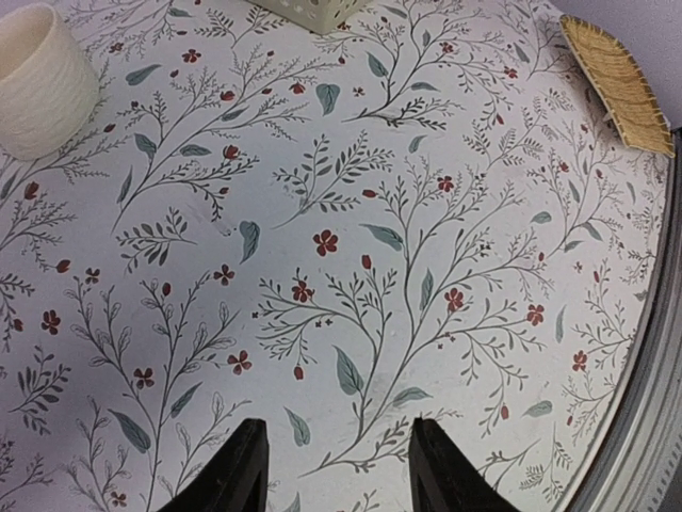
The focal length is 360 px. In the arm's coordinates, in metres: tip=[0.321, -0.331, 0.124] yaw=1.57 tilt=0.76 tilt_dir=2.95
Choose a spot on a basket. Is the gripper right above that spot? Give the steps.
Basket: at (321, 16)
Going straight down, the gripper lands at: (303, 395)
Gap right in the image ≈ 0.002 m
Gap up in the image ≈ 0.297 m
Image right, in the arm's axes = (cos(yaw), sin(yaw)) = (cos(1.57), sin(1.57)) = (0.001, 1.000)
Image up, in the arm's axes = (-sin(yaw), cos(yaw)) = (-1.000, 0.001)
Move = gap right * image right + gap up * image up = 0.002 * (0.001, 1.000) + 0.297 * (-1.000, 0.001) = (-0.297, 0.002) m
Target = tip + move = (0.321, -0.331) + (-0.297, 0.002) = (0.024, -0.329) m
Distance to move = sqrt((-0.297)^2 + 0.002^2) = 0.297 m
Lined up (within 0.02 m)? 0.297 >= 0.02, so no
